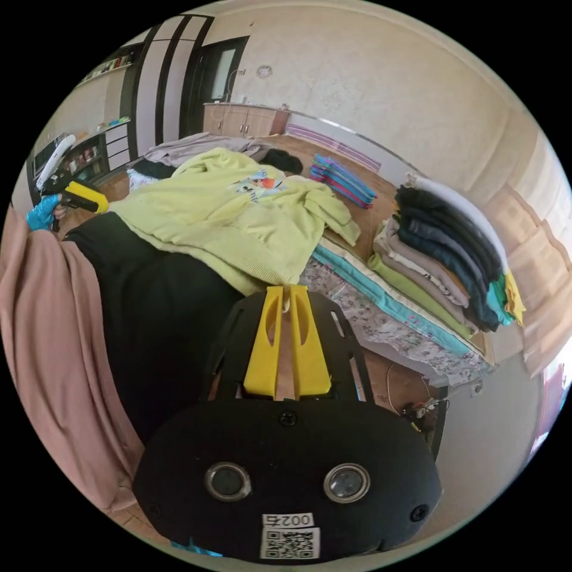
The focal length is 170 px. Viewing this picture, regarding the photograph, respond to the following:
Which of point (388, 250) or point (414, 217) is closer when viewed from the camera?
point (414, 217)

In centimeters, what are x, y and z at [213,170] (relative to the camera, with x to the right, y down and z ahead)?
(-29.6, -46.8, 52.7)

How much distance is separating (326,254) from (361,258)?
14.7cm

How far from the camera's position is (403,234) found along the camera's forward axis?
1.353ft

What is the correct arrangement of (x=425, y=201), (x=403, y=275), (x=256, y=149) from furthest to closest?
(x=256, y=149)
(x=403, y=275)
(x=425, y=201)

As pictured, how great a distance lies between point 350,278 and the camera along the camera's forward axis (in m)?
0.594

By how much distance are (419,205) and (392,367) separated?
4.193ft

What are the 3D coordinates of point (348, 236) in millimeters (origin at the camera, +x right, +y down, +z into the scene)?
(232, -196, 591)

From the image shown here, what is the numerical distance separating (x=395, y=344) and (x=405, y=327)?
0.670 ft

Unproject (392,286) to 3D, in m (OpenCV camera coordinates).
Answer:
(0.417, -0.009, 0.590)

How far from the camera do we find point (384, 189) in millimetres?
1514

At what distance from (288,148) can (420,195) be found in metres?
1.707

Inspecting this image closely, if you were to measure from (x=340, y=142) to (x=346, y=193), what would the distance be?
6.738 ft

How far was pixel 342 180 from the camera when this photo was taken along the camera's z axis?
0.844m

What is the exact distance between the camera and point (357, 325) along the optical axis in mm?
786

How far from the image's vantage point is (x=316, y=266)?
2.072 ft

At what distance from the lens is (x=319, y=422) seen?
0.142 feet

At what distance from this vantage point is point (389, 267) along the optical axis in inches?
21.37

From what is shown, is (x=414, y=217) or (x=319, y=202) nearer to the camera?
(x=414, y=217)

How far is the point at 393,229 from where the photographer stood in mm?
579

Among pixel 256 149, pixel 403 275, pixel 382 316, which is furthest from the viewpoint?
pixel 256 149

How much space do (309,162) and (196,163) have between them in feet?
3.427
